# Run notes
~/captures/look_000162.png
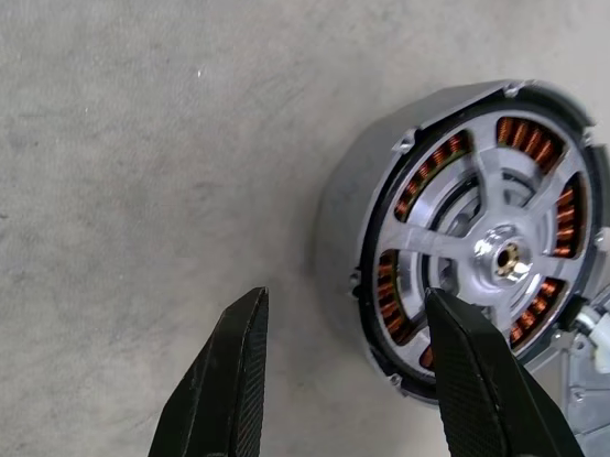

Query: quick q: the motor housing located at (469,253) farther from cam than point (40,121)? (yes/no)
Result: yes
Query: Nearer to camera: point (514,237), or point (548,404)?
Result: Should be point (548,404).
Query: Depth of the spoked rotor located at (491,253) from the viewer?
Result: Its depth is about 11.5 cm.
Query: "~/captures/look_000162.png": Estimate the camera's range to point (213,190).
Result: Looks like 10.4 cm.
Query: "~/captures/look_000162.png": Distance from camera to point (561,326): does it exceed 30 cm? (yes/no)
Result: no
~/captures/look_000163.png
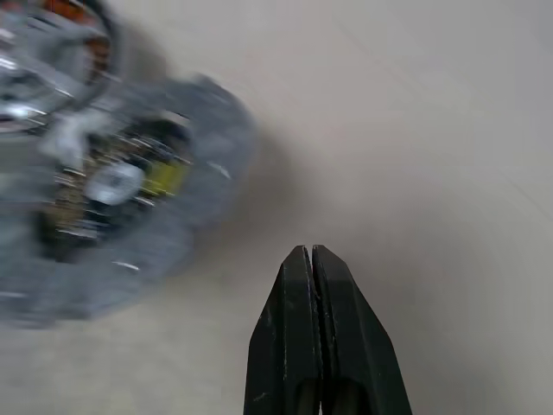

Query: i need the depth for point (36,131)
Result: 13.4 cm from the camera.
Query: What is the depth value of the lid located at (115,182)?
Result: It's 11.3 cm away.
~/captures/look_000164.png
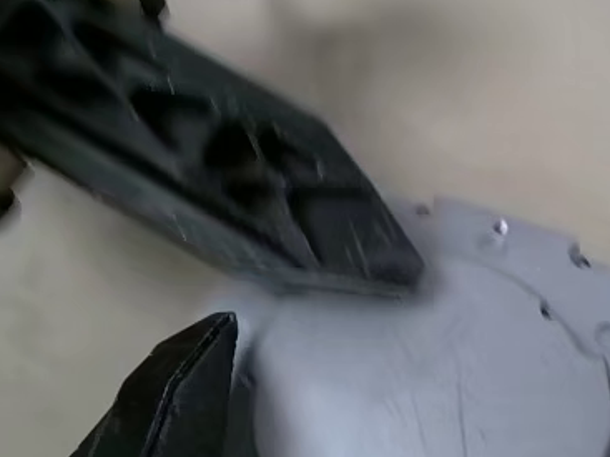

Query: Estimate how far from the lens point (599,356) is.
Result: I'd estimate 9.3 cm.
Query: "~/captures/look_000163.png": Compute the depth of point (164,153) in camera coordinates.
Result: 11.5 cm.
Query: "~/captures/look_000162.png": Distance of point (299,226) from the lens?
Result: I'd say 11.6 cm.
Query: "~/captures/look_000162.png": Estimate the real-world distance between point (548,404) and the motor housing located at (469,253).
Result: About 5.5 cm.
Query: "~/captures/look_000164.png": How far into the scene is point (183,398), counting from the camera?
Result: About 8.1 cm.
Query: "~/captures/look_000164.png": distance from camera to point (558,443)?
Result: It's 8.4 cm away.
